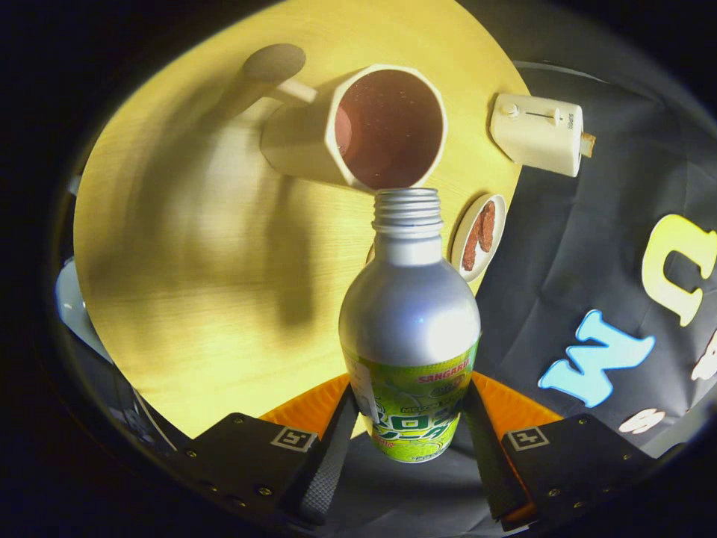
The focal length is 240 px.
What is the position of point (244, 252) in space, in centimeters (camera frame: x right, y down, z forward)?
(-9.4, -1.5, 18.4)

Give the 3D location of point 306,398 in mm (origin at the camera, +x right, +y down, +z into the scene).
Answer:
(-31, 76, 110)

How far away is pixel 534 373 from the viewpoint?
51.9 cm

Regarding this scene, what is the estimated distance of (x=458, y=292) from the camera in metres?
0.086

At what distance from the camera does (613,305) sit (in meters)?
0.364

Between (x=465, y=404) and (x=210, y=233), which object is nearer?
(x=465, y=404)

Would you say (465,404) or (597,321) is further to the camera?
(597,321)

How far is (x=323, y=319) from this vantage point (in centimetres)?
26.1

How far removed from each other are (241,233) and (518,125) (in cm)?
41.7

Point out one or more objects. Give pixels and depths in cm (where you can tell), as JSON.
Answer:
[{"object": "white mug", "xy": [368, 127]}, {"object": "round light wooden table", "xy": [189, 261]}, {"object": "small round coaster", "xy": [479, 235], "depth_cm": 38.3}, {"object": "silver metal bottle", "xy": [410, 314], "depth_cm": 8.0}]

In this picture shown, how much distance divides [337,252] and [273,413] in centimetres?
18.0

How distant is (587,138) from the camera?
221 mm

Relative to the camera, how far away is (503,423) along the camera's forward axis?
2.67 inches

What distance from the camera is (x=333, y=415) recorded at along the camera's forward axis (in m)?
0.095

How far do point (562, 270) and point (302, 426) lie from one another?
686 mm

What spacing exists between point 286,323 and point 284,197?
134 mm

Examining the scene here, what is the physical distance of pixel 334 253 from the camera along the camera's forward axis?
242 millimetres

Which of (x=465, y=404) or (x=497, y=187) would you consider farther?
(x=497, y=187)
